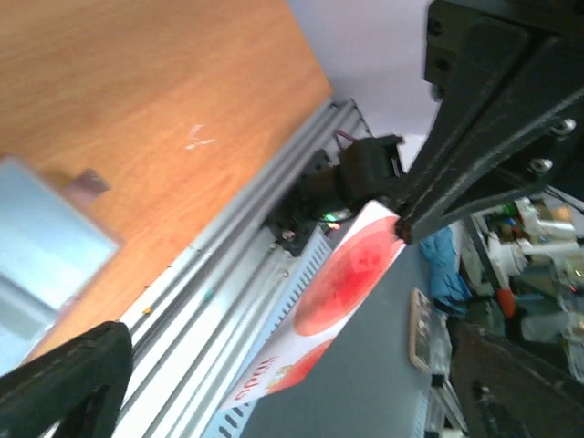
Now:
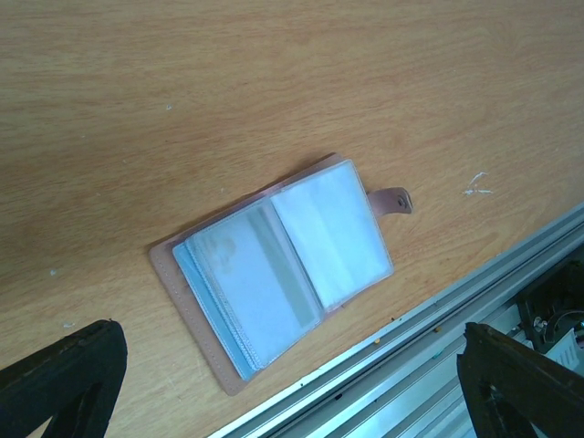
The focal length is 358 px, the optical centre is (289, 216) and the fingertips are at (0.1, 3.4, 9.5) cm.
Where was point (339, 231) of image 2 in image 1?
[37, 232]
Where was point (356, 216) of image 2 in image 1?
[53, 213]
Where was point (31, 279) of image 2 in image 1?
out of view
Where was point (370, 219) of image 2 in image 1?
[72, 211]
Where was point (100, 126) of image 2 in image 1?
out of view
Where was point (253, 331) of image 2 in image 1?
out of view
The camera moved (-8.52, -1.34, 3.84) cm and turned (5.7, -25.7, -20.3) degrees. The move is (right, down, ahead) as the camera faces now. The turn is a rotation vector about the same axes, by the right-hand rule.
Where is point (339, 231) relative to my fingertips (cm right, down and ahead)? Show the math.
In image 1: (37, 232)
Lens distortion: small
With the camera's turn undone = (37, 232) rotated by (-5.7, 25.7, 20.3) degrees = (229, 214)
Disparity in x = 229 − 339 = -110 px
Pixels from centre = 229 − 289 = -60 px
Depth = (focal length × move right − pixels from centre × move ahead) / disparity = (358 × (-8.52) − (-60) × 3.84) / (-110) = (-3050.16 − (-230.4)) / (-110) = -2819.76 / (-110) = 25.6 cm
Right of the camera = (x − centre x) × depth / focal length = (339 − 289) × 25.6 / 358 = 3.6 cm
Down from the camera = (y − centre y) × depth / focal length = (231 − 216) × 25.6 / 358 = 1.1 cm
Offset = (right, down, depth) − fingertips = (3.6, 1.1, 25.6) − (0.1, 3.4, 9.5) = (3.5, -2.3, 16.1) cm
Between the fingers? no
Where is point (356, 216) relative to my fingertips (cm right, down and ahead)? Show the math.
In image 1: (53, 213)
Lens distortion: small
With the camera's turn undone = (53, 213) rotated by (-5.7, 25.7, 20.3) degrees = (245, 203)
Disparity in x = 245 − 356 = -111 px
Pixels from centre = 245 − 289 = -44 px
Depth = (focal length × move right − pixels from centre × move ahead) / disparity = (358 × (-8.52) − (-44) × 3.84) / (-111) = (-3050.16 − (-168.96)) / (-111) = -2881.2 / (-111) = 26.0 cm
Right of the camera = (x − centre x) × depth / focal length = (356 − 289) × 26.0 / 358 = 4.9 cm
Down from the camera = (y − centre y) × depth / focal length = (216 − 216) × 26.0 / 358 = 0.0 cm
Offset = (right, down, depth) − fingertips = (4.9, 0.0, 26.0) − (0.1, 3.4, 9.5) = (4.8, -3.4, 16.5) cm
Between the fingers? no
